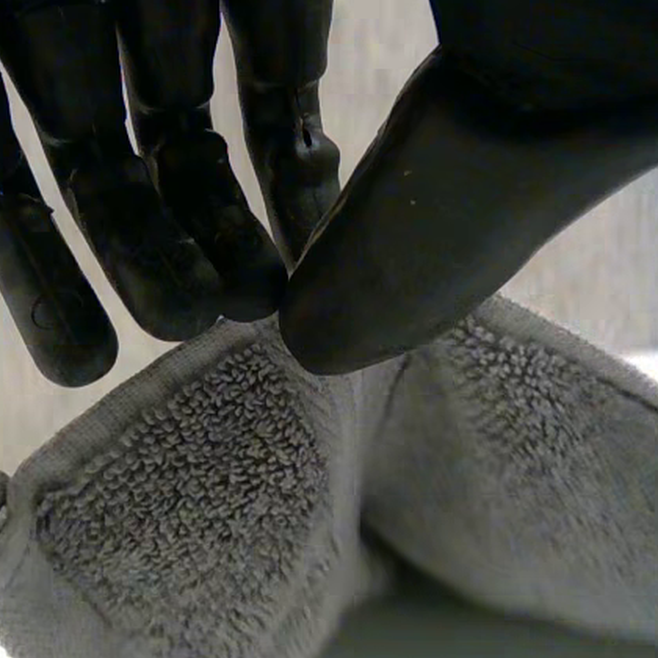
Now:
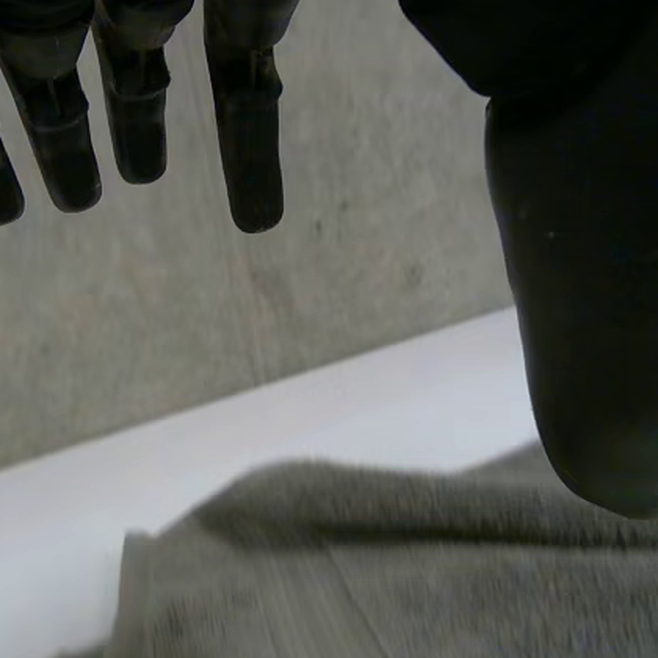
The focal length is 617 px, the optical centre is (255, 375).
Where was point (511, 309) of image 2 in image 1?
hidden
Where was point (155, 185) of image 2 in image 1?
hidden
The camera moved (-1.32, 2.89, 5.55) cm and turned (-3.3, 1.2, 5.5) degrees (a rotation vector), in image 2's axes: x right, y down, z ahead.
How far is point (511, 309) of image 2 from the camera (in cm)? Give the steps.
Match in image 1: hidden, so can't triangulate
Depth by eye ≈ 77.7 cm
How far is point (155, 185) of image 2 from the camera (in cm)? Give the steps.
Match in image 1: hidden, so can't triangulate
Depth by eye ≈ 59.1 cm
